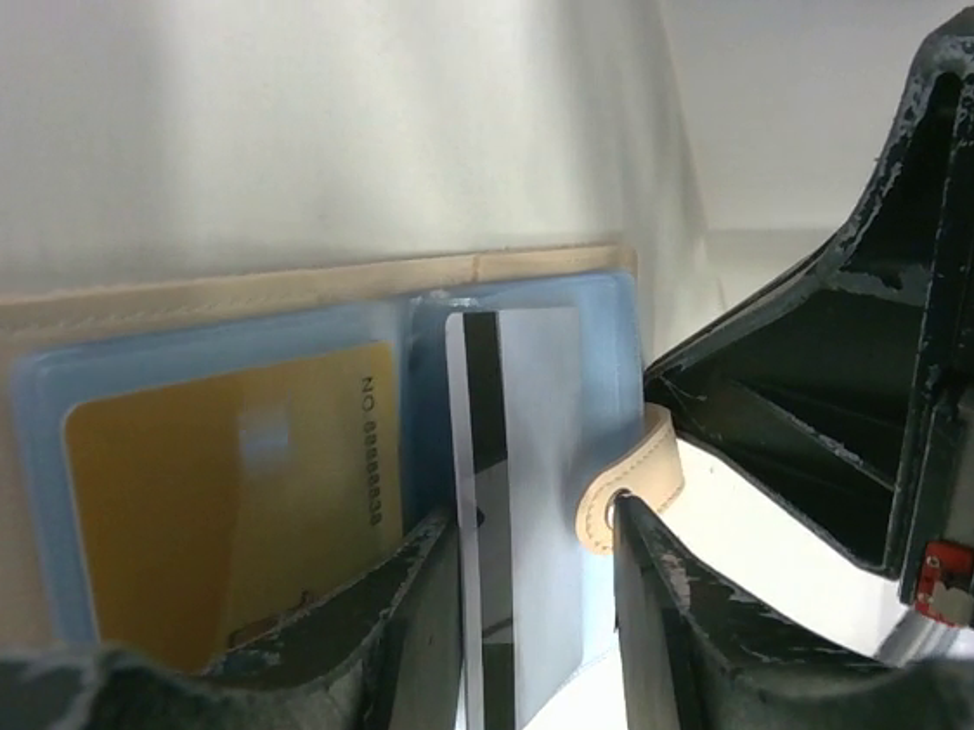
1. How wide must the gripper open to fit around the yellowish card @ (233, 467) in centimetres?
5 cm.
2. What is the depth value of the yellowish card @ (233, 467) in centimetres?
11 cm.
